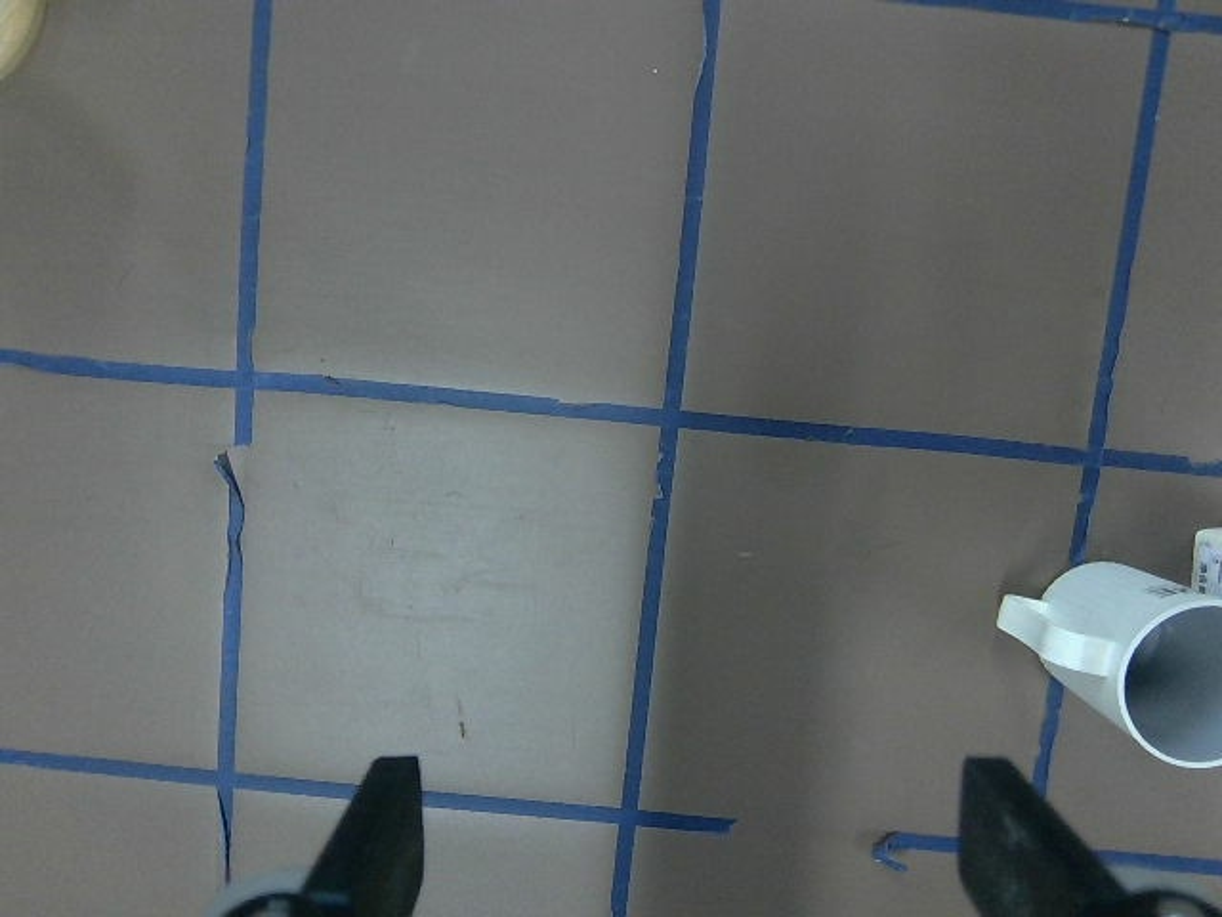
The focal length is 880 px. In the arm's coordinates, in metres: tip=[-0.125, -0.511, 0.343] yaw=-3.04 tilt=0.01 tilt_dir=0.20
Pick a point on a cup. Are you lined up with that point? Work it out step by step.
Cup: pixel (1121, 635)
Going straight down, the gripper lands at: (643, 498)
Offset right in the image ≈ 0.227 m
Offset up in the image ≈ -0.054 m
Image right, in the arm's axes = (cos(yaw), sin(yaw)) = (cos(-3.04), sin(-3.04)) = (-0.995, -0.101)
Image up, in the arm's axes = (-sin(yaw), cos(yaw)) = (0.101, -0.995)
Move = offset right · image right + offset up · image up = 0.227 · (-0.995, -0.101) + (-0.054) · (0.101, -0.995) = (-0.231, 0.031) m
Target = tip + move = (-0.125, -0.511) + (-0.231, 0.031) = (-0.356, -0.480) m
Length of the move = √((-0.231)² + 0.031²) = 0.233 m
Lined up (within 0.02 m)? 0.233 ≥ 0.02, so no
